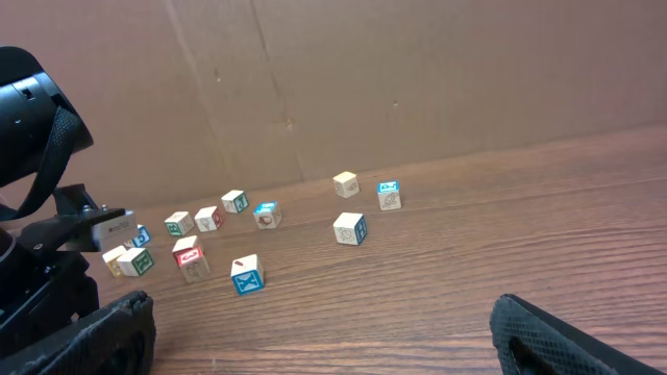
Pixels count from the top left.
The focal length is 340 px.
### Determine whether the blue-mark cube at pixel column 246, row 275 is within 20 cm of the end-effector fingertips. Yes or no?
No.

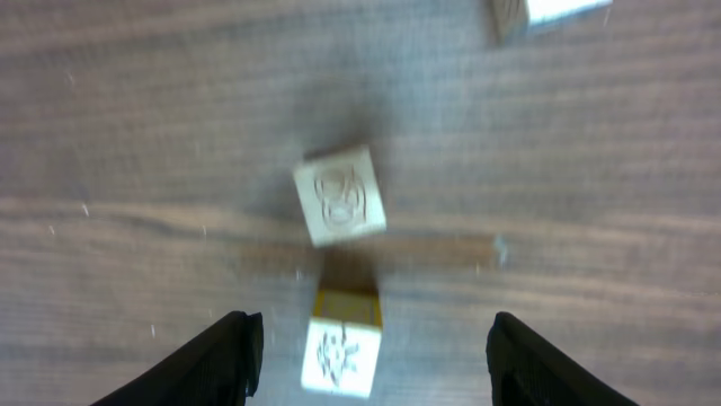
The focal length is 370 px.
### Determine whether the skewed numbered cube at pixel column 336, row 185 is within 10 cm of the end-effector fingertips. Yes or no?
Yes.

